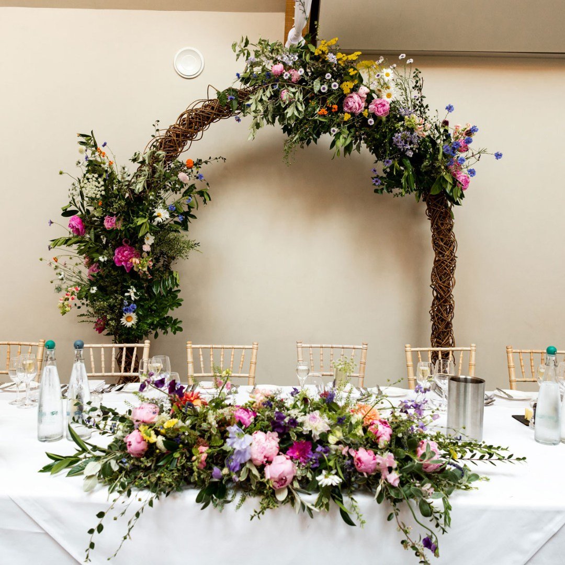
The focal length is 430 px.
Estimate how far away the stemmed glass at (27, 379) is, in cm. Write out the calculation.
Edges: (27, 353), (27, 407)
Real size ≈ 19.3 cm
Size in the image = 407 − 353 = 54 px
Depth = focal length × real size ÷ size in the image = 430 × 19.3 ÷ 54 = 153.7 cm
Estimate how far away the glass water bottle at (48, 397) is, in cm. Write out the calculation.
Edges: (50, 340), (50, 442)
Real size ≈ 29.2 cm
Size in the image = 442 − 340 = 102 px
Depth = focal length × real size ÷ size in the image = 430 × 29.2 ÷ 102 = 123.1 cm
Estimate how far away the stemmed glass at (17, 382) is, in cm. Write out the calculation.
Edges: (14, 356), (16, 405)
Real size ≈ 17.6 cm
Size in the image = √((16 − 14)² + (405 − 356)²) = 49 px
Depth = focal length × real size ÷ size in the image = 430 × 17.6 ÷ 49 = 154.4 cm
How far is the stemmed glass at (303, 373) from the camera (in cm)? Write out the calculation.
Edges: (302, 362), (302, 388)
Real size ≈ 9.7 cm
Size in the image = 388 − 362 = 26 px
Depth = focal length × real size ÷ size in the image = 430 × 9.7 ÷ 26 = 160.4 cm
